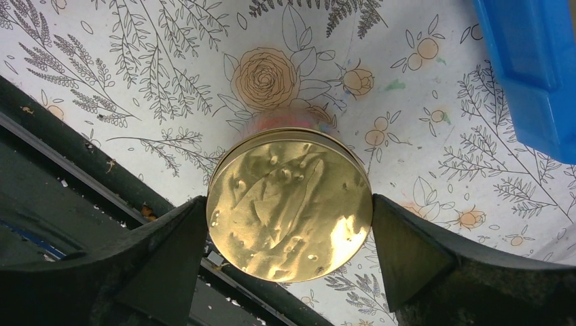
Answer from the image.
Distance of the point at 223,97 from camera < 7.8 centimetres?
no
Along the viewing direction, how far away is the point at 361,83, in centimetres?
18.2 centimetres
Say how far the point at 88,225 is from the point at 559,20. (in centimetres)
30.3 centimetres
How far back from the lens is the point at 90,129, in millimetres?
193 millimetres
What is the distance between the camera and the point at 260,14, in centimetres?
16.6 centimetres
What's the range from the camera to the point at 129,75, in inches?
7.0 inches
